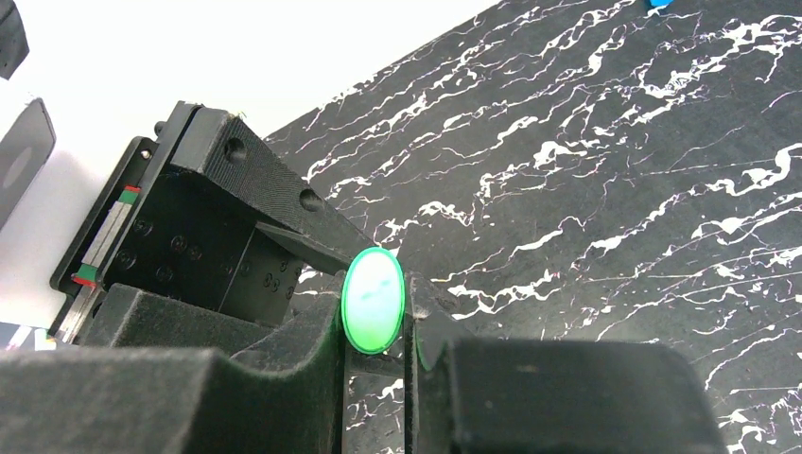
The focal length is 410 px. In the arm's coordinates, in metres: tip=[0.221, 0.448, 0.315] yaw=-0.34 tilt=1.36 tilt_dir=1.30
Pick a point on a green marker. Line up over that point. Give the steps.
Green marker: at (374, 295)
Where the gripper would land: (479, 381)
Gap right in the image ~ 0.014 m (measured parallel to the ground, though from here the point appears left of the landing spot)
Gap up in the image ~ -0.022 m (measured parallel to the ground, though from here the point appears above the landing spot)
Image right, in the arm's axes = (cos(yaw), sin(yaw)) = (cos(-0.34), sin(-0.34)) = (0.943, -0.333)
Image up, in the arm's axes = (-sin(yaw), cos(yaw)) = (0.333, 0.943)
Move = gap right * image right + gap up * image up = 0.014 * (0.943, -0.333) + (-0.022) * (0.333, 0.943) = (0.006, -0.025) m
New position = tip + move = (0.221, 0.448) + (0.006, -0.025) = (0.227, 0.423) m
Length of the move = sqrt(0.006**2 + (-0.025)**2) = 0.026 m
Lined up before the move (within 0.02 m)? 0.026 >= 0.02, so no
